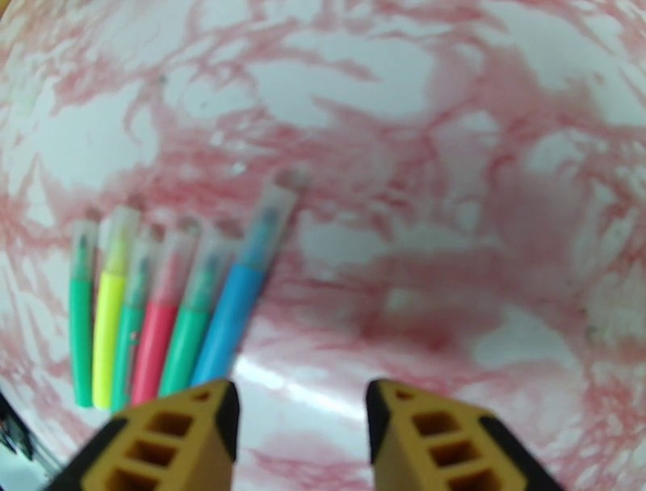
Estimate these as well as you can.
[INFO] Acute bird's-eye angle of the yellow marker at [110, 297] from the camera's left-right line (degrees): 74°
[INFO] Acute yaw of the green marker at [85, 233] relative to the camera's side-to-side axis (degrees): 81°
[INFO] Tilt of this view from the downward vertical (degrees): 10°
